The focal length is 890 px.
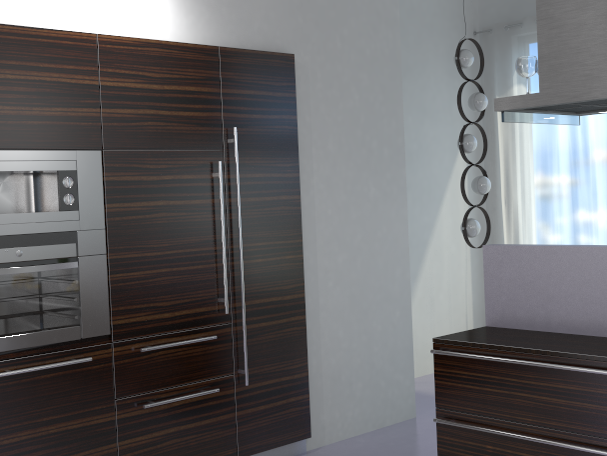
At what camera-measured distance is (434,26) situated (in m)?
7.96

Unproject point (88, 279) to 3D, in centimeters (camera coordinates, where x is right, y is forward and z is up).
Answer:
(-110, 449, -26)

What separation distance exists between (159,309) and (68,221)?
2.38ft

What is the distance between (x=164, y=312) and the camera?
481 centimetres

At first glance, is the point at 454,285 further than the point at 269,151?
Yes

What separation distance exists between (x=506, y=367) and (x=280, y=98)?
2.16 metres

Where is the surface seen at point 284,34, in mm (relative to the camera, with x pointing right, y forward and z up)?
(-122, 5516, 1207)

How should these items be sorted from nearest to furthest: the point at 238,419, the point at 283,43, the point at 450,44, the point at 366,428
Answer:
the point at 238,419
the point at 283,43
the point at 366,428
the point at 450,44

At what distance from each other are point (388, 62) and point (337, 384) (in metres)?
2.24

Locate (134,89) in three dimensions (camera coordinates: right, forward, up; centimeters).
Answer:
(-90, 469, 74)

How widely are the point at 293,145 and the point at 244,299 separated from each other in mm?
1026

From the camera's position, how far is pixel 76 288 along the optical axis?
14.6 ft

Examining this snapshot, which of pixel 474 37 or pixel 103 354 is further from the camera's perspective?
pixel 474 37

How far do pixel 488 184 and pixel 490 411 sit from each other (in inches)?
126

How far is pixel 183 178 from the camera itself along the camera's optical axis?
4904mm

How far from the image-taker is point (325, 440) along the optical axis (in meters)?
5.75

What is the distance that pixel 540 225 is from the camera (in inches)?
313

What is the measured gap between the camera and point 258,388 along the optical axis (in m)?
5.27

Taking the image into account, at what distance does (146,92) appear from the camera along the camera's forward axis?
4.74 meters

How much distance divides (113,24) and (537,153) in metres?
4.51

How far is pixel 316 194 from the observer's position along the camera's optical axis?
571cm

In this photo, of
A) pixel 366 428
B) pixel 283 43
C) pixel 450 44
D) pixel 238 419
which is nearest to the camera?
pixel 238 419

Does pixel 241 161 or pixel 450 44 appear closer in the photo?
pixel 241 161
